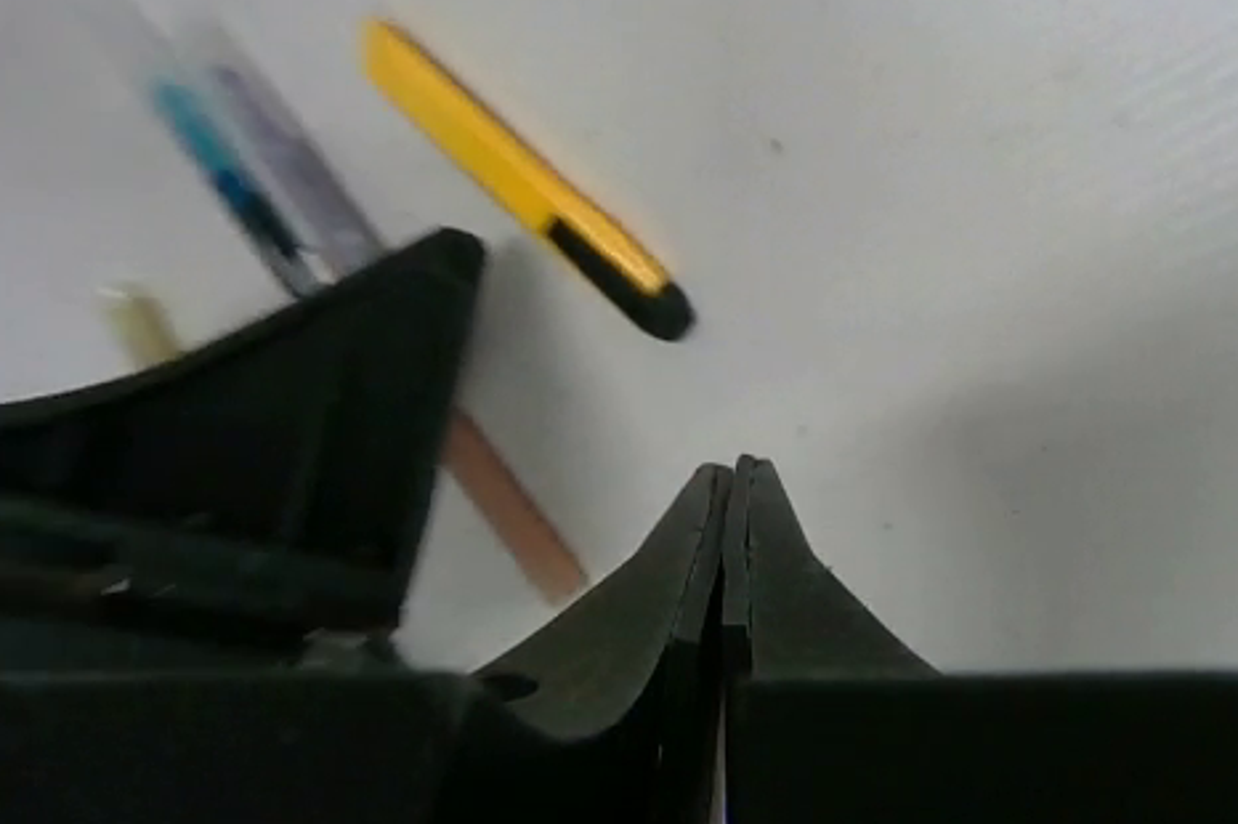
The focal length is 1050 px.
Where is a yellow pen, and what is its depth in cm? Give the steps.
Position in the image: (413, 81)
Edges: (365, 39), (687, 329)
Span in pixels = sqrt((687 - 365)^2 + (329 - 39)^2) = 433 px
True span ≈ 10.5 cm
Depth = focal length * true span / span in pixels = 1050 * 10.5 / 433 = 25.5 cm
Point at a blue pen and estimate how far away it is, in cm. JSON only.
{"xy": [152, 67], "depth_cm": 28.4}
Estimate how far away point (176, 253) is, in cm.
30.4
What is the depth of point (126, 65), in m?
0.29
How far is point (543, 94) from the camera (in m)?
0.24
